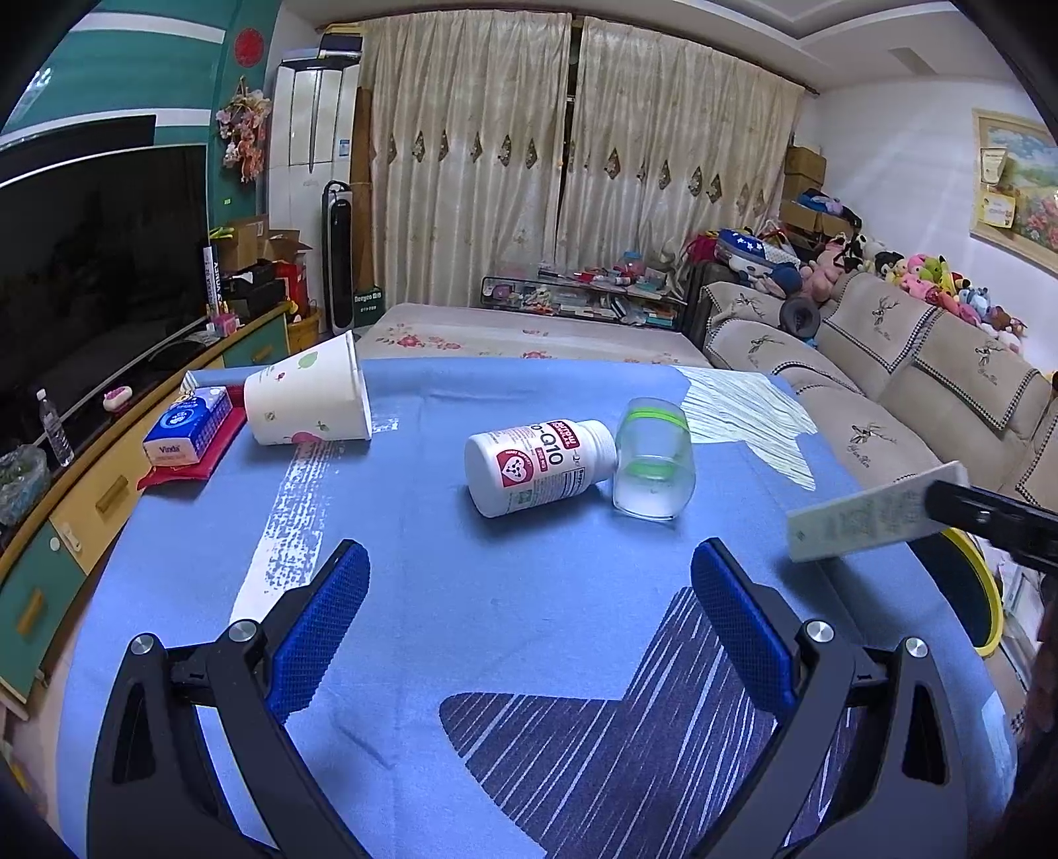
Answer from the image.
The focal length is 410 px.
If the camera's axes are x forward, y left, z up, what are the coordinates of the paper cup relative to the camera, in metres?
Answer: [0.236, 0.136, 0.026]
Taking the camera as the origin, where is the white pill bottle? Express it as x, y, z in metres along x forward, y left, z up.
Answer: [0.214, -0.009, -0.015]
